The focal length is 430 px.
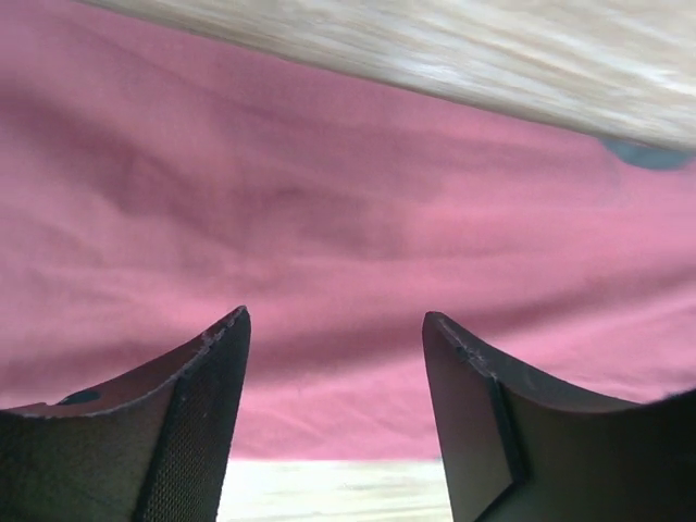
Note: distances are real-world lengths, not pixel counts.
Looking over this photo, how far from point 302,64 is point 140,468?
0.416ft

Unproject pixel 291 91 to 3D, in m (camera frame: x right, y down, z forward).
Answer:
(-0.020, -0.059, 0.147)

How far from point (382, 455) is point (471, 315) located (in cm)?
10.8

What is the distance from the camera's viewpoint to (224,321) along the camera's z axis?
0.415ft

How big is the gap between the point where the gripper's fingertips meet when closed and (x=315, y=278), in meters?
0.041

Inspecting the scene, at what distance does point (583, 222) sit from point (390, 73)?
12.3 cm

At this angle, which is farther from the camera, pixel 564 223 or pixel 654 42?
pixel 564 223

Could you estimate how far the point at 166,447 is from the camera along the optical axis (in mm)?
80

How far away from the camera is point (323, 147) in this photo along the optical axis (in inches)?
6.27

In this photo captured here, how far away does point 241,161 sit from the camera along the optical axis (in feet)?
0.508

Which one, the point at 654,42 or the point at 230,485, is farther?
the point at 230,485

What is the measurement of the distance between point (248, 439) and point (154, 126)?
163 millimetres

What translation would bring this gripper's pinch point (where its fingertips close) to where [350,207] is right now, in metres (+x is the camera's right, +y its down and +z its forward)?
(0.004, -0.041, 0.025)

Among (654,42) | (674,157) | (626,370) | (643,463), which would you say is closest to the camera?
(643,463)

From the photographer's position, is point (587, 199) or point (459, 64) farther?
point (587, 199)

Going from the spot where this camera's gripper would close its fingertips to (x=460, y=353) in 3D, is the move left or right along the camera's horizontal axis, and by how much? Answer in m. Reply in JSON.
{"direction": "right", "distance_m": 0.031}

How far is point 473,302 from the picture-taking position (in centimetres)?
21.5

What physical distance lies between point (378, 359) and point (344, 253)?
0.217 ft

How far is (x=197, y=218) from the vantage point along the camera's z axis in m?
0.161

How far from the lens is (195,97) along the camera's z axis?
14.1 cm

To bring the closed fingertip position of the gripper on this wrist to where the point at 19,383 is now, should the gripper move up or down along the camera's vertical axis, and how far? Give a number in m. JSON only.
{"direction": "down", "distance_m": 0.032}

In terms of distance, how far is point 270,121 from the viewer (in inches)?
5.92

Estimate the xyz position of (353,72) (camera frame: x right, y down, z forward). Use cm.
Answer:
(0.2, -6.7, 14.9)

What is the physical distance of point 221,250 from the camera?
0.557 ft

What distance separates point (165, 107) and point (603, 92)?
171 millimetres

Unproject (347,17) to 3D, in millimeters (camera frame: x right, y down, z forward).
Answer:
(-1, -81, 140)

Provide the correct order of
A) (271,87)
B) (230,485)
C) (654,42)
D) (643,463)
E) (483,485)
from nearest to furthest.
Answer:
(643,463), (483,485), (271,87), (654,42), (230,485)
